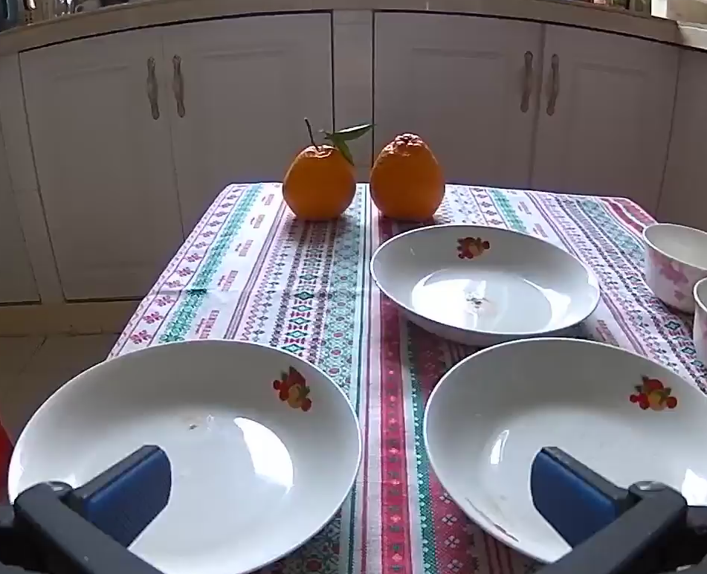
Depth of the patterned tablecloth at pixel (x=284, y=282) from the viewer? Answer in a sentence.
Answer:
The camera is 0.47 m from the patterned tablecloth at pixel (x=284, y=282).
Out of the surface at (x=85, y=69) and the surface at (x=636, y=2), which is closer in? Answer in a sentence.
Answer:
The surface at (x=85, y=69) is closest.
Determine whether the surface at (x=60, y=347) is positioned at a distance of less than 2 m from the camera.
Answer:
Yes.
please estimate depth for the surface at (x=82, y=172)
Answer in a sentence.
Answer:
I'd estimate 1.21 m.
